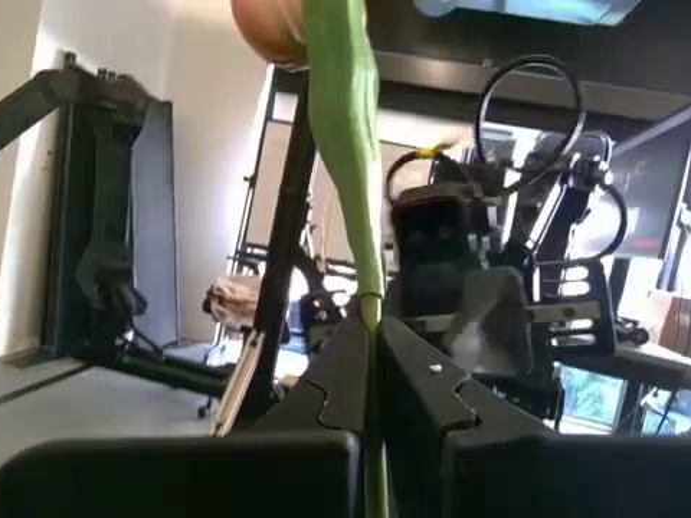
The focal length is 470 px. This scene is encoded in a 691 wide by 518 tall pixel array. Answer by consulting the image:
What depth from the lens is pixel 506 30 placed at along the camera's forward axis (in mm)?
3532

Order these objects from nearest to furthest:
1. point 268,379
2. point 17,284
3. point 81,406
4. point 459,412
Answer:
point 459,412, point 268,379, point 81,406, point 17,284

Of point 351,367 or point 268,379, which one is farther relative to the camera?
point 268,379

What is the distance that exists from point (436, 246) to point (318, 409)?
232 mm

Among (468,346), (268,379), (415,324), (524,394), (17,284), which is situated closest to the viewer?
(468,346)

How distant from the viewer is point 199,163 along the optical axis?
12.295 feet

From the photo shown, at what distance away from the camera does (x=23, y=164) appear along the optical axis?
103.21 inches

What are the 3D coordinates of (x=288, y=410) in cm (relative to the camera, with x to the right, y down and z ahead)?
(-0.8, 2.1, 6.5)

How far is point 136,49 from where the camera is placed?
3.49 meters

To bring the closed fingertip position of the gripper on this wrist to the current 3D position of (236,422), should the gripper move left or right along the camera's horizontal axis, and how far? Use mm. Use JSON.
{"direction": "left", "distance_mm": 148}

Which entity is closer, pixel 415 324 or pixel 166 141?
pixel 415 324

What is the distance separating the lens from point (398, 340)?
93 mm

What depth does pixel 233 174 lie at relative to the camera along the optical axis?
3.74 metres

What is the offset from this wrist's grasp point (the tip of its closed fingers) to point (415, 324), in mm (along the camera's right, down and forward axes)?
(33, 19, 165)

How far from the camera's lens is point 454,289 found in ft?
0.92

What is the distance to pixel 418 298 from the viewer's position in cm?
28.4

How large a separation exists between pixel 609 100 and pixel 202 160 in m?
3.07

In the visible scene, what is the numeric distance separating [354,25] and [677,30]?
4.25m

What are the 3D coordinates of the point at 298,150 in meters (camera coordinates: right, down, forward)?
(-0.066, -0.152, 0.659)

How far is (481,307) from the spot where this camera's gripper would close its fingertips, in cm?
15.2

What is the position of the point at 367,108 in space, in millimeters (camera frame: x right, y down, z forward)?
(5, -35, 111)

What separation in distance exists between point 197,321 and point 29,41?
7.234ft

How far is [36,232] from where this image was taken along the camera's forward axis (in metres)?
2.78

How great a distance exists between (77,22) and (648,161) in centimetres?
336.4

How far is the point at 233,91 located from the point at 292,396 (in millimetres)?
3992

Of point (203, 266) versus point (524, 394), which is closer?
point (524, 394)

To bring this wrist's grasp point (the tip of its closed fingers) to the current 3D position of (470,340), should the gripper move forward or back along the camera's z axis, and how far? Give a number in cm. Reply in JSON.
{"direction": "forward", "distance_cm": 13.0}
